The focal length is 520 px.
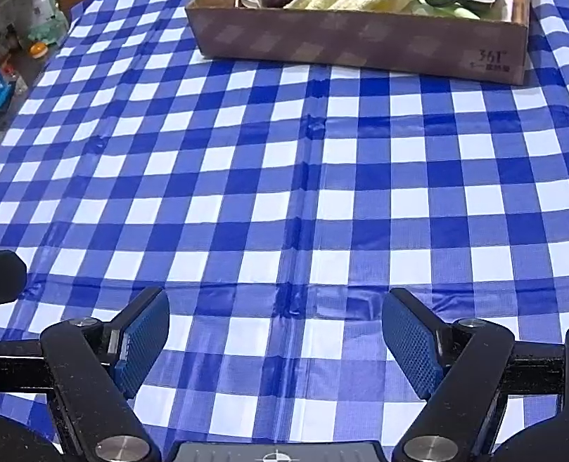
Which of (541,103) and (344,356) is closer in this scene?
(344,356)

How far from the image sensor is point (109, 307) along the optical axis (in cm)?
38.2

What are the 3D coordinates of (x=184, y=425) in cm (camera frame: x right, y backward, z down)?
(-6.2, -31.5, 12.5)

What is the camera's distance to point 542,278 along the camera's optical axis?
1.053ft

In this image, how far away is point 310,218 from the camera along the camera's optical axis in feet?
1.291

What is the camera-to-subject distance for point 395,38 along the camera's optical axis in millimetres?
440

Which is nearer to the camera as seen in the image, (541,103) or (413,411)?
(413,411)

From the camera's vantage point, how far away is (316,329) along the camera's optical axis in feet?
1.113

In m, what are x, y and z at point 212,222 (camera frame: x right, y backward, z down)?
(-0.057, -0.412, -0.006)

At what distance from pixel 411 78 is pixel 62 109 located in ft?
1.280

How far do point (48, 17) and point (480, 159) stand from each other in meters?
1.303

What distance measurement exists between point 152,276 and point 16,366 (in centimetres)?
31.2

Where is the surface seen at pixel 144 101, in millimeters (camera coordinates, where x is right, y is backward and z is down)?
(-149, -532, -136)

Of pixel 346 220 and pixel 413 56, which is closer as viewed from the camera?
pixel 346 220

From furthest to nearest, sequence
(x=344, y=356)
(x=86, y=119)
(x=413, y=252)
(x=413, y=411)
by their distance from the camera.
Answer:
1. (x=86, y=119)
2. (x=413, y=252)
3. (x=344, y=356)
4. (x=413, y=411)

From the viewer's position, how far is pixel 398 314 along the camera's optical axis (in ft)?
0.393

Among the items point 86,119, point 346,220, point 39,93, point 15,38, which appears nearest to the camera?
point 346,220

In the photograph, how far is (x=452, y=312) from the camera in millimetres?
324

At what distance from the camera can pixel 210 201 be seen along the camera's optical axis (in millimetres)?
425

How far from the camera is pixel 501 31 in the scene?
1.279 feet

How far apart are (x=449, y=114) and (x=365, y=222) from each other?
134 millimetres

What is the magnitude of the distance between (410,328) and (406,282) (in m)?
0.240
